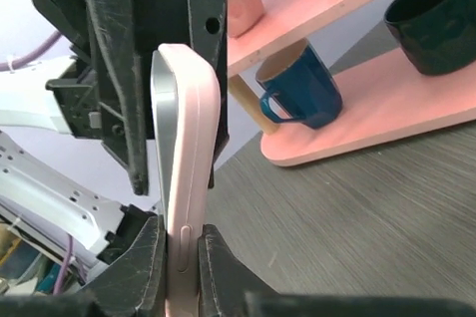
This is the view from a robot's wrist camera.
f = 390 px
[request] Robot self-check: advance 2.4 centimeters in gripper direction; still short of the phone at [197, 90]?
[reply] no
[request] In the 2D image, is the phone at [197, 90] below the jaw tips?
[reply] no
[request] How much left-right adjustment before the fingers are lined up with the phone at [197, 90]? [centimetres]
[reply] right by 0.4 centimeters
